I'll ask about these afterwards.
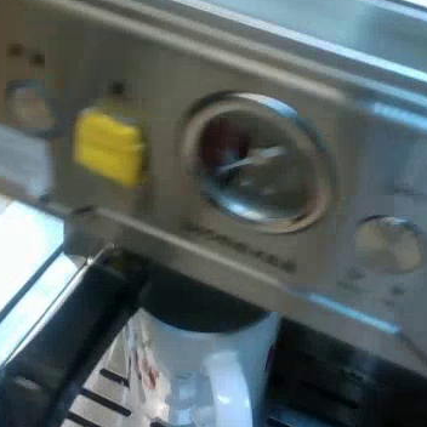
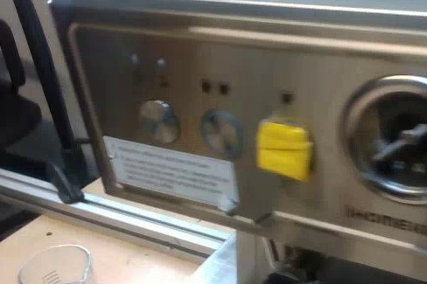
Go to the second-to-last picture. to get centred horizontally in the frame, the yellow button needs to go right.
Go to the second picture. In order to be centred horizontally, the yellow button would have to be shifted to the left.
